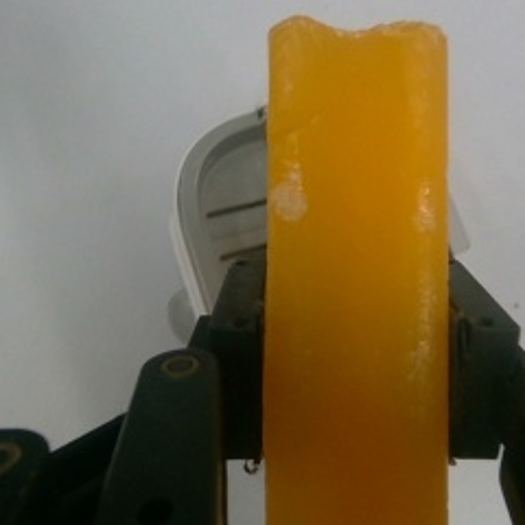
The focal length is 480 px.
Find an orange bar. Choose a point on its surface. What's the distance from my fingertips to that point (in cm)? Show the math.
Where the fingertips would meet: pixel (338, 298), depth: about 11.2 cm
Orange bar: pixel (355, 364), depth: about 7.6 cm
Forward = object depth - fingertip depth = 7.6 - 11.2 = -3.6 cm
Right of the fingertips: about 0.0 cm
Down from the fingertips: about 0.8 cm
Distance = sqrt(forward^2 + right^2 + down^2) = sqrt((-3.6)^2 + 0.0^2 + 0.8^2) = 3.7 cm
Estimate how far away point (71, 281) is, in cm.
20.7
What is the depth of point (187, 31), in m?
0.220
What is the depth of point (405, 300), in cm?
7.6
